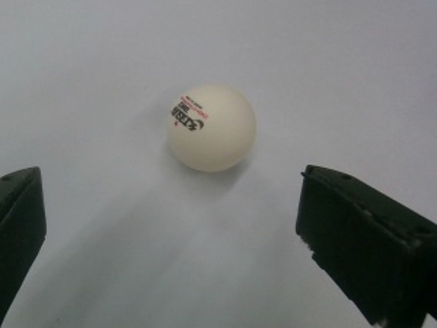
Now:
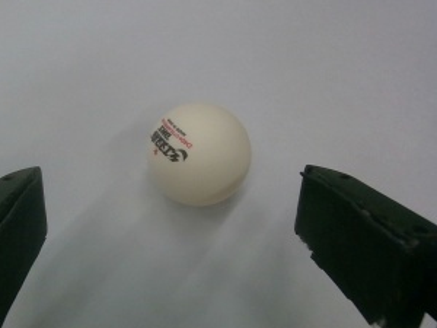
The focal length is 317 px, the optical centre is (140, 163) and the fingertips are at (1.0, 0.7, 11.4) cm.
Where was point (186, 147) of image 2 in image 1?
[202, 117]
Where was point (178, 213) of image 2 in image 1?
[192, 180]
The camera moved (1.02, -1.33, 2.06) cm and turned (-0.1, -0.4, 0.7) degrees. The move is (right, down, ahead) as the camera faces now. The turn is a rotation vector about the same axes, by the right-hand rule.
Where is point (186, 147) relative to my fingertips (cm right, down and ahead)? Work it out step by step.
Same point in image 1: (202, 117)
Lens distortion: small
Without the rotation = (202, 117) rotated by (0.1, 0.4, -0.7) degrees = (204, 116)
Parallax in y = 116 - 147 = -31 px
Pixels from centre = 116 - 163 = -47 px
Depth = (focal length * move down - pixels from centre * move ahead) / parallax = (317 * (-1.33) - (-47) * 2.06) / (-31) = (-421.61 - (-96.82)) / (-31) = -324.79 / (-31) = 10.5 cm
Right of the camera = (x - centre x) * depth / focal length = (186 - 140) * 10.5 / 317 = 1.5 cm
Down from the camera = (y - centre y) * depth / focal length = (147 - 163) * 10.5 / 317 = -0.5 cm
From the fingertips = (right, down, depth) - fingertips = (1.5, -0.5, 10.5) - (1.0, 0.7, 11.4) = (0.5, -1.2, -0.9) cm
Between the fingers? maybe
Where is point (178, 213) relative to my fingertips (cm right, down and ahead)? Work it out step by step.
Same point in image 1: (192, 180)
Lens distortion: small
Without the rotation = (192, 180) rotated by (0.1, 0.4, -0.7) degrees = (194, 179)
Parallax in y = 179 - 213 = -34 px
Pixels from centre = 179 - 163 = 16 px
Depth = (focal length * move down - pixels from centre * move ahead) / parallax = (317 * (-1.33) - 16 * 2.06) / (-34) = (-421.61 - 32.96) / (-34) = -454.57 / (-34) = 13.4 cm
Right of the camera = (x - centre x) * depth / focal length = (178 - 140) * 13.4 / 317 = 1.6 cm
Down from the camera = (y - centre y) * depth / focal length = (213 - 163) * 13.4 / 317 = 2.1 cm
From the fingertips = (right, down, depth) - fingertips = (1.6, 2.1, 13.4) - (1.0, 0.7, 11.4) = (0.6, 1.4, 2.0) cm
Between the fingers? no
